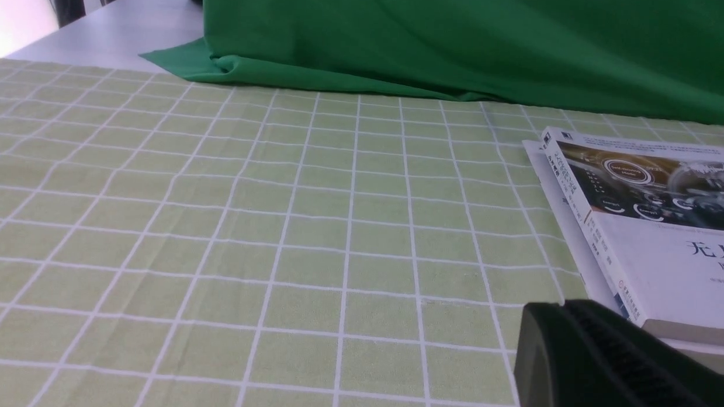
I'm checking: pixel [384, 316] further than 30 in from the camera? nope
Calculate the distance from pixel [671, 107] to pixel [688, 170]. Answer in inches. Digits only. 8.5
In this image, is pixel [671, 107] over 20 in away from the camera? yep
